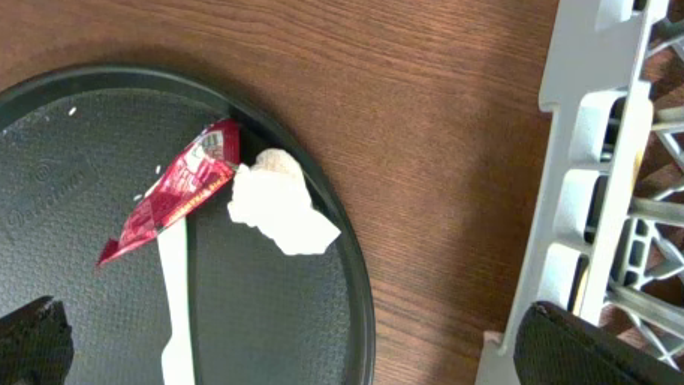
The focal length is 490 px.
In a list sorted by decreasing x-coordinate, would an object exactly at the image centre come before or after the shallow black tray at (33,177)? before
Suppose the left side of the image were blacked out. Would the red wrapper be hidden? yes
